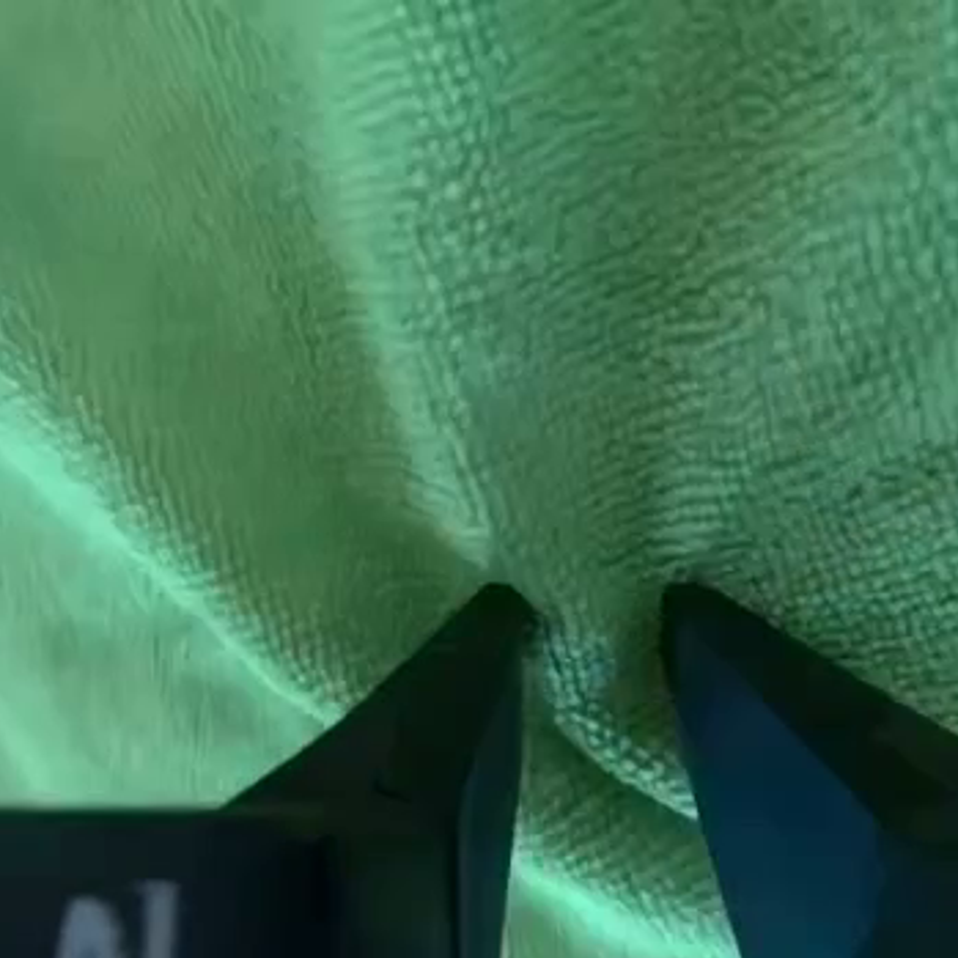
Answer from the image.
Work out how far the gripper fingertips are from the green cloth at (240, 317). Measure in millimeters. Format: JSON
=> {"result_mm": 59}
